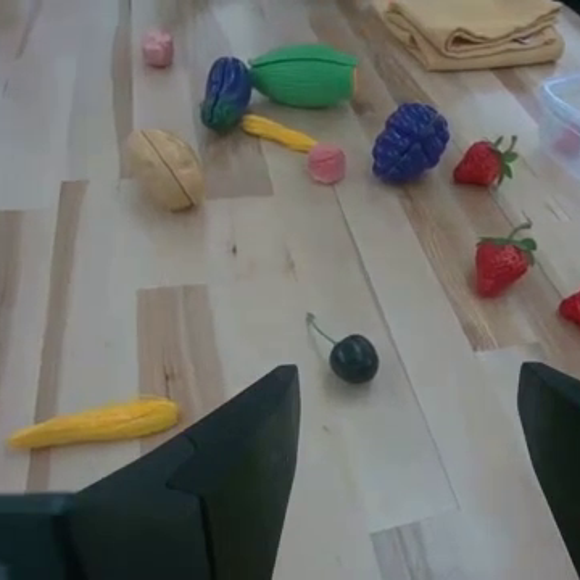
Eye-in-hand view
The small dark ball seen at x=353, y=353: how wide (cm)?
2.3 cm
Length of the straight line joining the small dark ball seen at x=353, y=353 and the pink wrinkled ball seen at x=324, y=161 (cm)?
16.6 cm
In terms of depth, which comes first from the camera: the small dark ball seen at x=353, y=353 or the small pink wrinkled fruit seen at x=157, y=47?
the small dark ball
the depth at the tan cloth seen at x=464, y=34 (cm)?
52.2 cm
